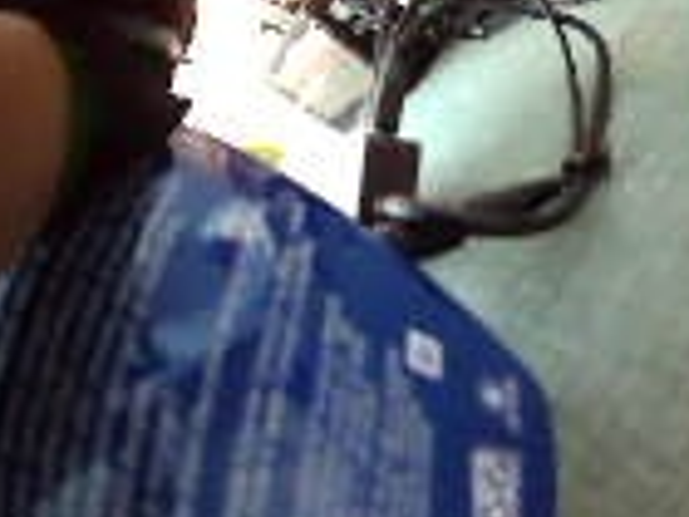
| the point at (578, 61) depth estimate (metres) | 0.151 |
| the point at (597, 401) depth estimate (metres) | 0.077 |
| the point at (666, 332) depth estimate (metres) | 0.071 |
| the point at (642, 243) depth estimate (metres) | 0.087 |
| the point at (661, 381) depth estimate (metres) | 0.066 |
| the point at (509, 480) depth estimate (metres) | 0.066 |
